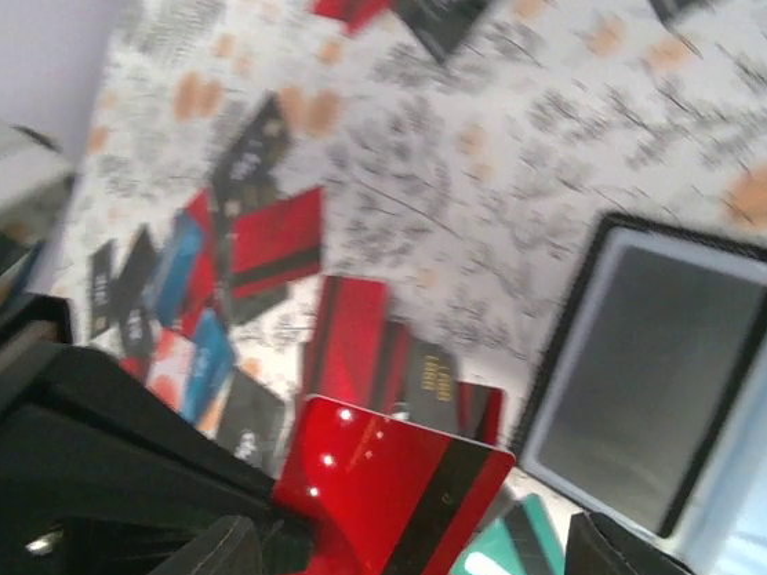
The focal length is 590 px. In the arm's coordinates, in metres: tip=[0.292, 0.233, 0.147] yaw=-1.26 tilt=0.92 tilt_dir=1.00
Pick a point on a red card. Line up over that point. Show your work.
Red card: at (391, 483)
Where the gripper would land: (678, 507)
Error right in the image ~ -0.042 m
Error up in the image ~ 0.008 m
Image right, in the arm's axes = (cos(yaw), sin(yaw)) = (cos(-1.26), sin(-1.26)) = (0.306, -0.952)
Image up, in the arm's axes = (-sin(yaw), cos(yaw)) = (0.952, 0.306)
Move = error right * image right + error up * image up = -0.042 * (0.306, -0.952) + 0.008 * (0.952, 0.306) = (-0.005, 0.042) m
New position = tip + move = (0.292, 0.233) + (-0.005, 0.042) = (0.287, 0.275) m
Length of the move = sqrt((-0.005)**2 + 0.042**2) = 0.042 m
Already lined up (within 0.02 m)? 0.042 >= 0.02, so no
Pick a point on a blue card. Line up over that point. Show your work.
Blue card: at (213, 345)
Where the gripper would land: (678, 507)
Error right in the image ~ -0.293 m
Error up in the image ~ 0.093 m
Image right, in the arm's axes = (cos(yaw), sin(yaw)) = (cos(-1.26), sin(-1.26)) = (0.306, -0.952)
Image up, in the arm's axes = (-sin(yaw), cos(yaw)) = (0.952, 0.306)
Move = error right * image right + error up * image up = -0.293 * (0.306, -0.952) + 0.093 * (0.952, 0.306) = (-0.001, 0.307) m
New position = tip + move = (0.292, 0.233) + (-0.001, 0.307) = (0.291, 0.540) m
Length of the move = sqrt((-0.001)**2 + 0.307**2) = 0.307 m
Already lined up (within 0.02 m)? 0.307 >= 0.02, so no
